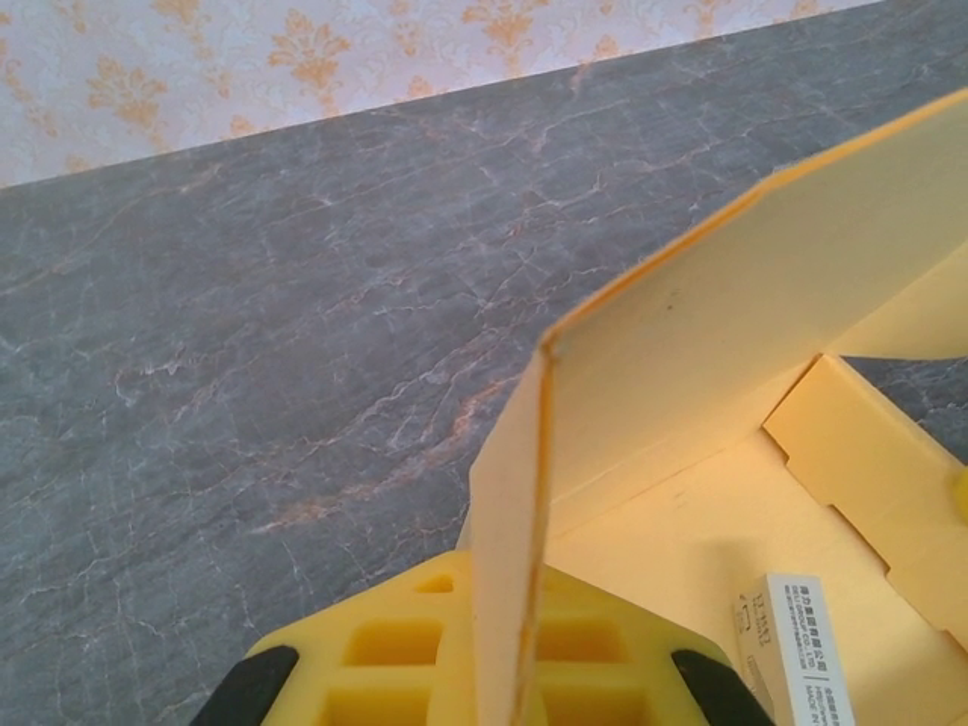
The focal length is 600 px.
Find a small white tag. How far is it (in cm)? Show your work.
Pixel: (805, 649)
Endpoints: (748, 665), (835, 643)
Size in the image = sqrt((835 - 748)**2 + (665 - 643)**2) = 90 px
True size ~ 2.5 cm
Distance from the camera = focal length * true size / size in the image = 600 * 2.5 / 90 = 16.7 cm
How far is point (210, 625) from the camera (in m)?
0.225
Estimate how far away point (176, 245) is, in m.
0.374
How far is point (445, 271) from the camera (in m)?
0.317
